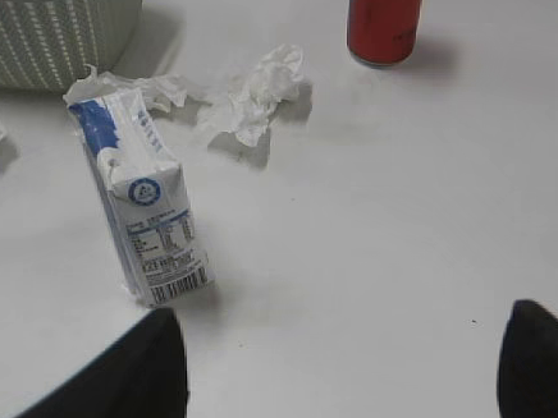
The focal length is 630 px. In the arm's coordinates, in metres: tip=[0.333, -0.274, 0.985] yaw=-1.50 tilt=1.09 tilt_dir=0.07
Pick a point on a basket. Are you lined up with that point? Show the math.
Basket: pixel (33, 10)
Going straight down, the gripper lands: below the picture
Error right in the picture ≈ -0.191 m
Error up in the picture ≈ 0.302 m
Picture right, in the arm's axes = (cos(yaw), sin(yaw)) = (cos(-1.50), sin(-1.50)) = (0.071, -0.997)
Picture up, in the arm's axes = (-sin(yaw), cos(yaw)) = (0.997, 0.071)
Move = error right × picture right + error up × picture up = -0.191 × (0.071, -0.997) + 0.302 × (0.997, 0.071) = (0.288, 0.212) m
New position = tip + move = (0.333, -0.274) + (0.288, 0.212) = (0.621, -0.062) m
Length of the move = √(0.288² + 0.212²) = 0.358 m
Lined up (within 0.02 m)? 0.358 ≥ 0.02, so no
